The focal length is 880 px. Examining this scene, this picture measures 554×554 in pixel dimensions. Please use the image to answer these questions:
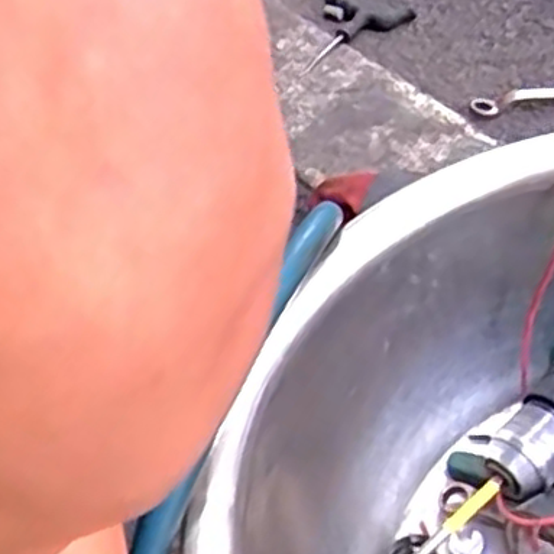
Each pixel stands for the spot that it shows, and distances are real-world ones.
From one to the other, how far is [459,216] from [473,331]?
82 millimetres

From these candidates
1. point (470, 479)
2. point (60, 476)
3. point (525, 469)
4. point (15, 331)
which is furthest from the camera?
point (470, 479)

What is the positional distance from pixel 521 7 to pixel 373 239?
1.680 feet

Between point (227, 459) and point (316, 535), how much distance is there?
9.3 centimetres

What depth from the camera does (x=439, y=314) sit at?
50.8 centimetres

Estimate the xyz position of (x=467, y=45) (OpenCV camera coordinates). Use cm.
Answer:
(18.2, -22.1, 83.0)

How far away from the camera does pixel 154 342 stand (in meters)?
0.113

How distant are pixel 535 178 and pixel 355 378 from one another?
5.94 inches

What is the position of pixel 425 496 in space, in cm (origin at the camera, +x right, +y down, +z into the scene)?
(8.4, 12.4, 49.9)

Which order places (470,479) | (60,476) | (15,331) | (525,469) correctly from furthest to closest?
1. (470,479)
2. (525,469)
3. (60,476)
4. (15,331)

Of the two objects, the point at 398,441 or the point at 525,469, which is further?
the point at 398,441

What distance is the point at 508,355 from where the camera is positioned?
0.535 metres

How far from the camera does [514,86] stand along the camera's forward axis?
2.500 ft

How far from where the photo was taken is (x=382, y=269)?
468 mm

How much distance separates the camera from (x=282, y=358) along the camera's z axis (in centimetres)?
42.0

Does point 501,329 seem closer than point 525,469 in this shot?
No

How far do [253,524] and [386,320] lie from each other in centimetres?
14.4

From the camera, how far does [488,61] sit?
808 mm

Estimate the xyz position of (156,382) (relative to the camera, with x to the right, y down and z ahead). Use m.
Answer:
(-0.016, 0.014, 0.119)

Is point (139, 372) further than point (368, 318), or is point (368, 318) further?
point (368, 318)

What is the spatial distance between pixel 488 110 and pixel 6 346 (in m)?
0.686

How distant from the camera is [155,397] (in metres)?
0.121

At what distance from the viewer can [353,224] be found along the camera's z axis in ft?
1.489
